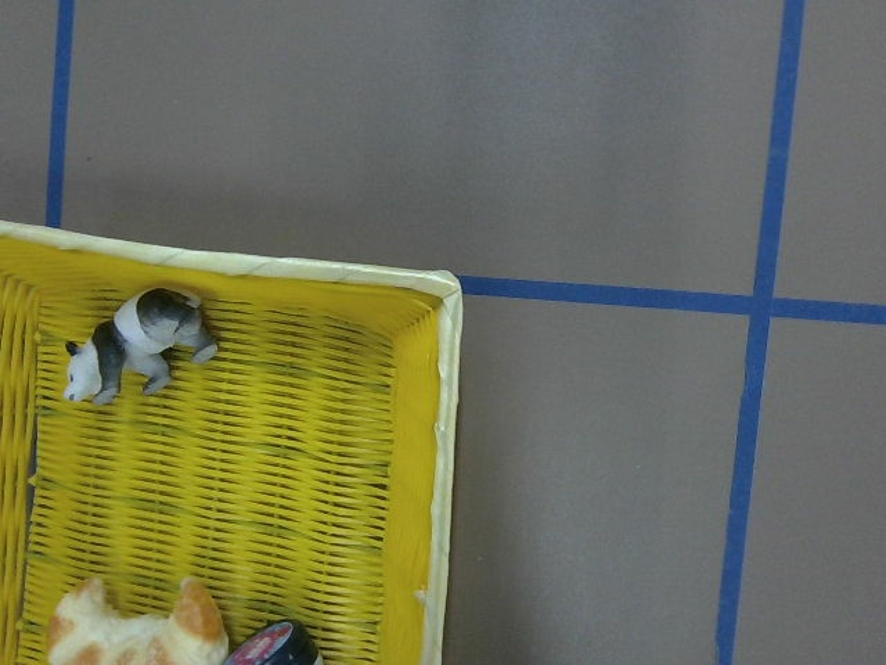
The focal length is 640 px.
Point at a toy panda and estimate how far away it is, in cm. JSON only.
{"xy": [136, 342], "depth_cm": 33.5}
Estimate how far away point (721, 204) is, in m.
0.332
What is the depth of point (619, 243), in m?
0.339
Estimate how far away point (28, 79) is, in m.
0.374
